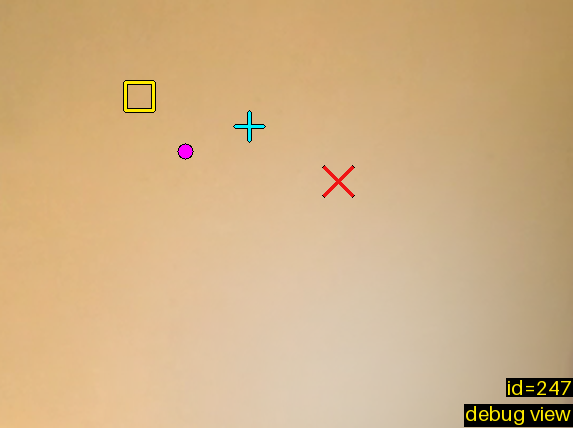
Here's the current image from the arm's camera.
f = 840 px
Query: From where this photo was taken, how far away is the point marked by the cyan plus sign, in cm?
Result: 10 cm
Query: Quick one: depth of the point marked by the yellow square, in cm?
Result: 11 cm
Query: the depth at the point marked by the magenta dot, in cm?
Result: 10 cm
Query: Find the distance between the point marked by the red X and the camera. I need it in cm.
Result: 9 cm
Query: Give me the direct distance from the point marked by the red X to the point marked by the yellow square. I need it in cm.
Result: 3 cm
